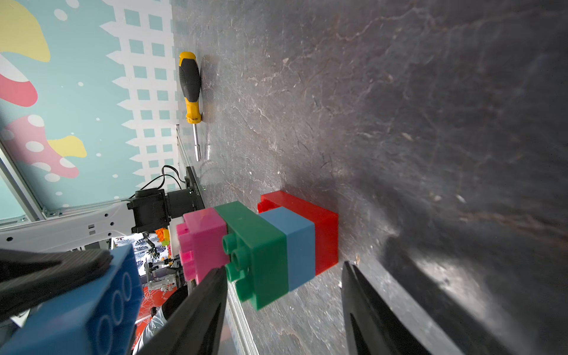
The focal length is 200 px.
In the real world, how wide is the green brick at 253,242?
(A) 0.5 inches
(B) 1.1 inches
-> (B) 1.1 inches
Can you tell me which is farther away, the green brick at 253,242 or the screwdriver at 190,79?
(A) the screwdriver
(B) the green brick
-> (A) the screwdriver
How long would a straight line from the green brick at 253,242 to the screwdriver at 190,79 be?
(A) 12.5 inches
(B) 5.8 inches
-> (A) 12.5 inches
